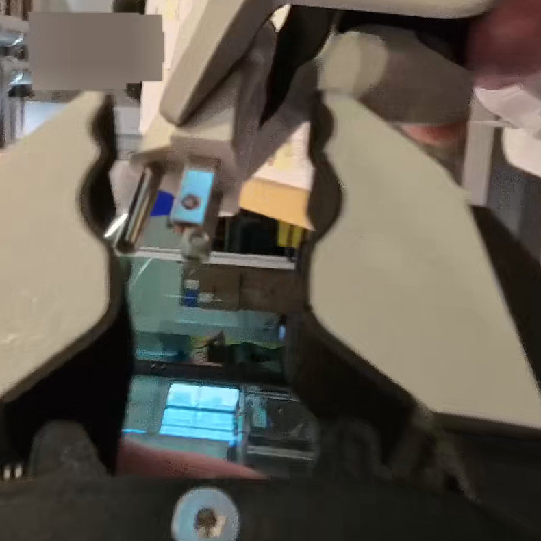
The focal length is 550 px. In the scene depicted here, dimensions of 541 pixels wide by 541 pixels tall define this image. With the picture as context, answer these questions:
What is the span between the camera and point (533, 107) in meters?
0.46

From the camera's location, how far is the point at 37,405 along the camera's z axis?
67 millimetres

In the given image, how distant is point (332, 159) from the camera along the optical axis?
0.10 m

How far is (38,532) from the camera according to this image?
53 mm

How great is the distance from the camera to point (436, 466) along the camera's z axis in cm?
7.0

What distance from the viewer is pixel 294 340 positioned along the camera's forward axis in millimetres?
81

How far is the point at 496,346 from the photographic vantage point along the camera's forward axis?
7.6 cm
